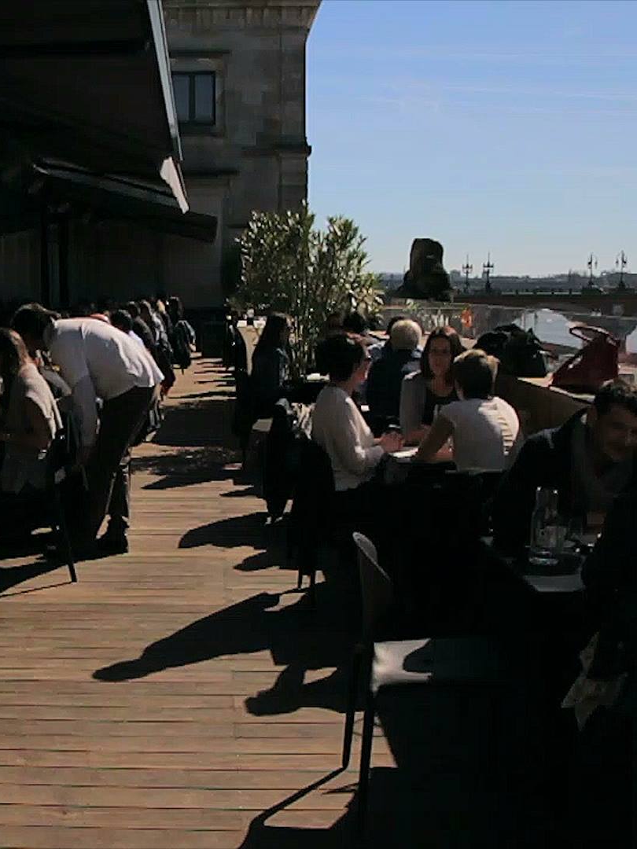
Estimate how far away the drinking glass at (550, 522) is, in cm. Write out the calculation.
Endpoints: (551, 488), (545, 566)
Real size: about 25.5 cm
Size in the image = sqrt((551 - 545)^2 + (566 - 488)^2) = 78 px
Focal length: about 1280 px
Distance = focal length * real size / size in the image = 1280 * 25.5 / 78 = 418.5 cm
